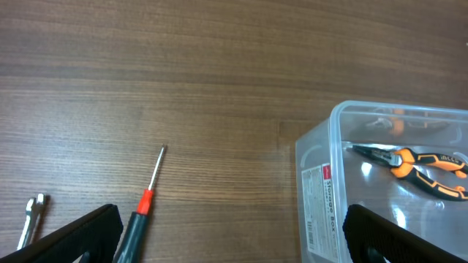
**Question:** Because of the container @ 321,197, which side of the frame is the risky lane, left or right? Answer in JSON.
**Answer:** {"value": "right"}

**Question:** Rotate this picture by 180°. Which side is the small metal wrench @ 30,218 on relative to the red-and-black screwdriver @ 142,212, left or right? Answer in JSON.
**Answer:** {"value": "right"}

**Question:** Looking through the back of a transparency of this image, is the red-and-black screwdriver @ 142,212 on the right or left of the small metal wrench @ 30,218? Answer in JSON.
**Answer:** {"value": "left"}

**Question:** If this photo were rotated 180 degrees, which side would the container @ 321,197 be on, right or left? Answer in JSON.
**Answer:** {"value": "left"}

